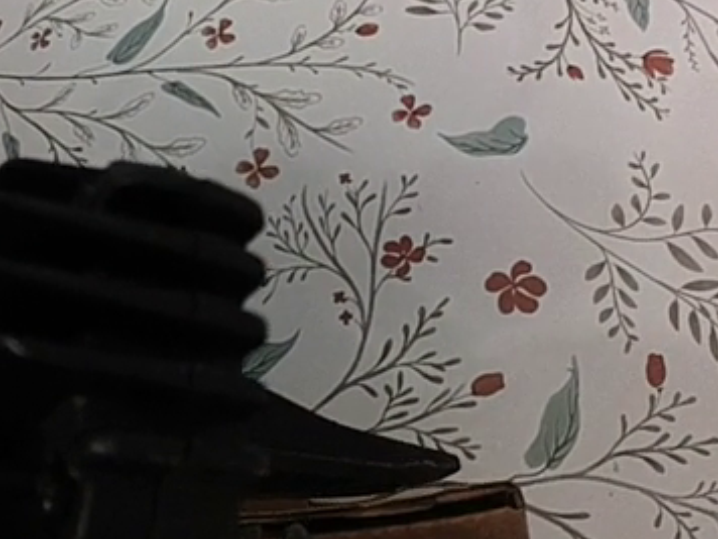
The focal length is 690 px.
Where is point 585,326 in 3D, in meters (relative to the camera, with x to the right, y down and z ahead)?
(0.066, 0.017, 0.193)

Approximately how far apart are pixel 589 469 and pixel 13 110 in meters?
0.252

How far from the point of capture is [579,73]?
8.57 inches

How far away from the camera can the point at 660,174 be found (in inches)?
7.98

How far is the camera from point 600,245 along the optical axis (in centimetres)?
20.0

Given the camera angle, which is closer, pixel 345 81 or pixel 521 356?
pixel 521 356

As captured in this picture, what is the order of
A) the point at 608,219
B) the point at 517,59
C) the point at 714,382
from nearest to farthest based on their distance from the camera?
the point at 714,382 → the point at 608,219 → the point at 517,59

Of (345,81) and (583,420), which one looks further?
(345,81)

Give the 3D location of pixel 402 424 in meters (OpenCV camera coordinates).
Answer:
(0.013, 0.044, 0.193)

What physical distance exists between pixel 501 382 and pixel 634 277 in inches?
1.98

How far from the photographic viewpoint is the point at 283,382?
20.3 cm

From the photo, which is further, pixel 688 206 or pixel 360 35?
pixel 360 35

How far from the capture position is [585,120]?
0.696ft

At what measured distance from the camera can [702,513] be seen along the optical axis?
0.171m

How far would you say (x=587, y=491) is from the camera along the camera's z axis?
179 mm

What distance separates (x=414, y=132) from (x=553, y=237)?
0.186 ft

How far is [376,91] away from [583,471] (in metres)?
0.138

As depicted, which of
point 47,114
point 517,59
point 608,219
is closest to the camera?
point 608,219

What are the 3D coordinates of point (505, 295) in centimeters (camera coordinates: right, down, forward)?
(4.3, 0.8, 20.0)

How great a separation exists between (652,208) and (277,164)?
0.122 meters

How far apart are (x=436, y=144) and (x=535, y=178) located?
34 millimetres

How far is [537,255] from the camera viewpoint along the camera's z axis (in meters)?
0.202

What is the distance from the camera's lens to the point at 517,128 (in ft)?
0.707
